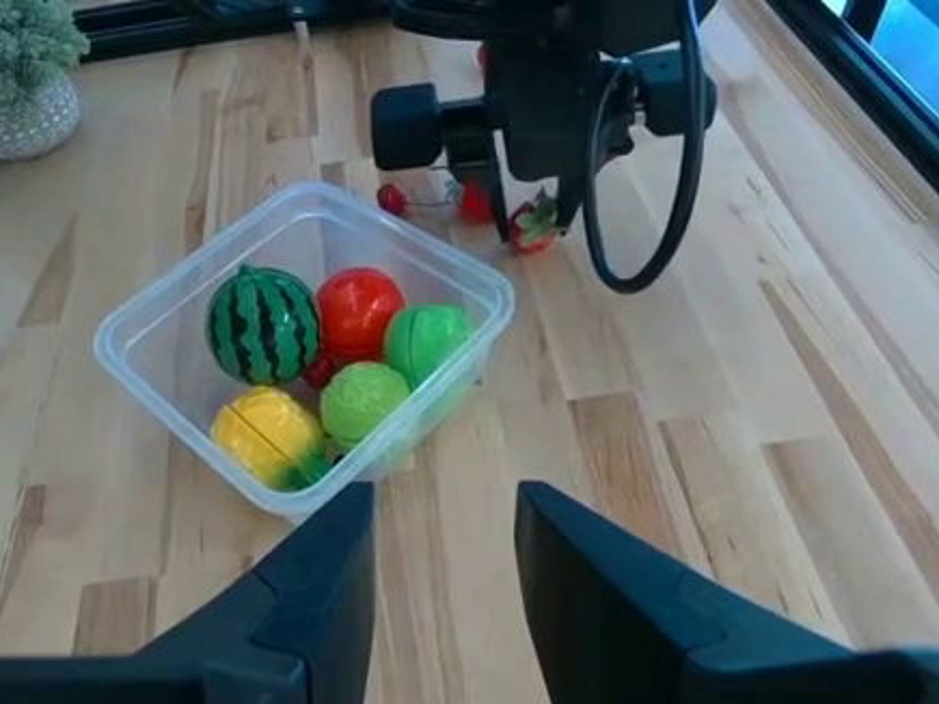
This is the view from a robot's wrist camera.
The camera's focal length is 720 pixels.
Q1. Am I to the right of the striped green melon seen at x=264, y=322, meaning I should slide left? (yes/no)
A1. Yes.

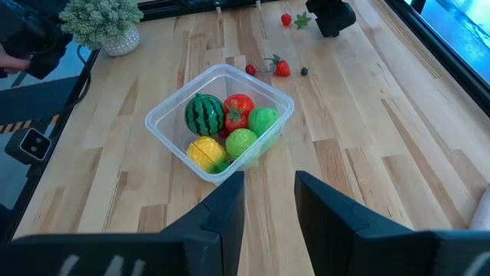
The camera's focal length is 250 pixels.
Q2. Am I to the right of the strawberry seen at x=282, y=70, meaning I should slide left? (yes/no)
A2. No.

